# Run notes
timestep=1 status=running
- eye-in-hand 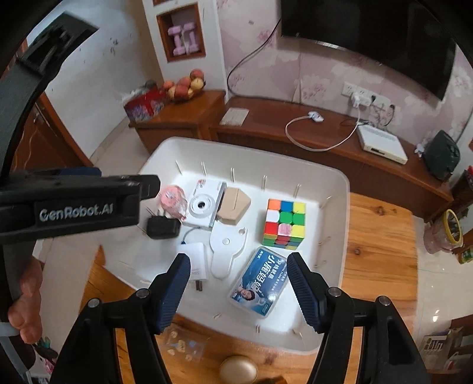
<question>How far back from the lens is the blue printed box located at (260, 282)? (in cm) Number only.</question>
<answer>21.4</answer>
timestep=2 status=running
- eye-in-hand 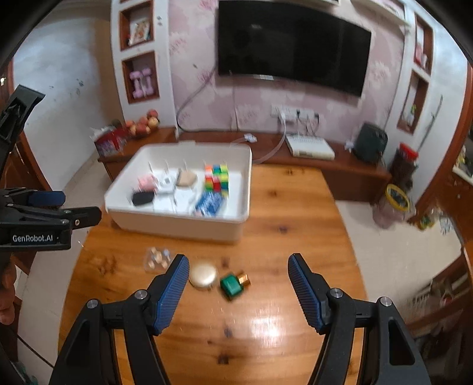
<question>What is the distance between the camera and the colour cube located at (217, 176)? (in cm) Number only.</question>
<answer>40.1</answer>
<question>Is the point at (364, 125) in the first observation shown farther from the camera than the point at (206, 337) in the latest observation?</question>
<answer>yes</answer>
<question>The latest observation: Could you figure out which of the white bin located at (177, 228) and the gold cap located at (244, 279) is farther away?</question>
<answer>white bin</answer>
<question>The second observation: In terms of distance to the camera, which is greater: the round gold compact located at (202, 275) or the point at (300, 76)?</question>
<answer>point at (300, 76)</answer>
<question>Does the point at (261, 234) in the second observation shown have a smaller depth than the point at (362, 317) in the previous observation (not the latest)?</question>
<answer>no</answer>
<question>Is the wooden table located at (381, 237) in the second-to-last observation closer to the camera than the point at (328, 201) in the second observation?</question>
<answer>yes</answer>
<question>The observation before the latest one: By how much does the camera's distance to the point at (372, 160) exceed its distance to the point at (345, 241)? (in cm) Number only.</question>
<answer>53.6</answer>
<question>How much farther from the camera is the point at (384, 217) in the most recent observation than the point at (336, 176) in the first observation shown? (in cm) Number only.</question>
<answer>84.7</answer>
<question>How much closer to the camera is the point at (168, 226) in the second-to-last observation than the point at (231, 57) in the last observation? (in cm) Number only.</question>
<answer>58.0</answer>
